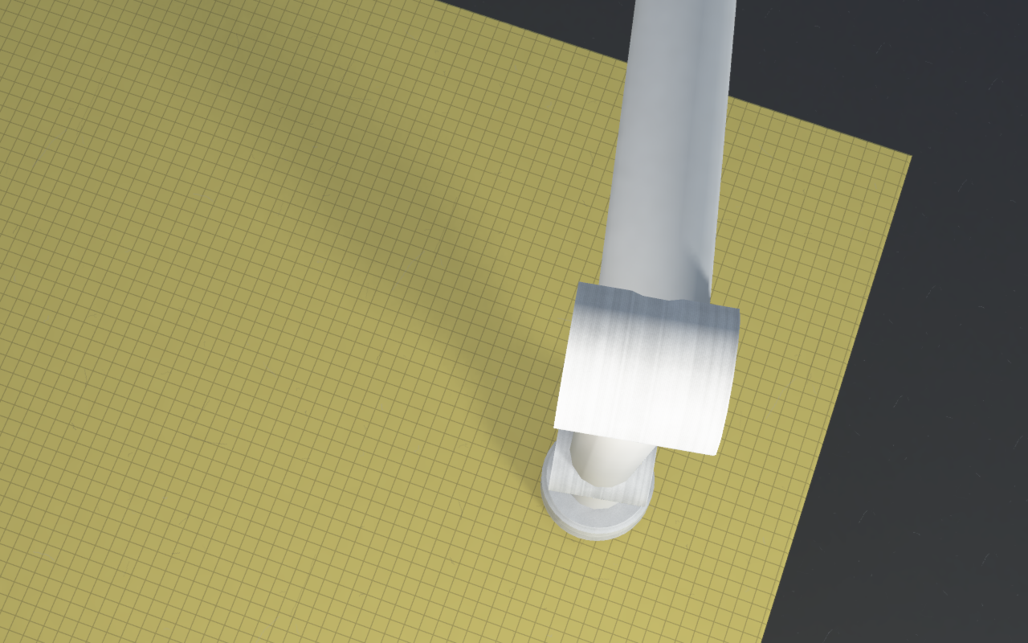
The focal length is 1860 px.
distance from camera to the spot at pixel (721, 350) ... 0.8m
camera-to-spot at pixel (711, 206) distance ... 0.9m
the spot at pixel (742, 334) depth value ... 1.6m
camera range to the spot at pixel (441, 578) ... 1.5m
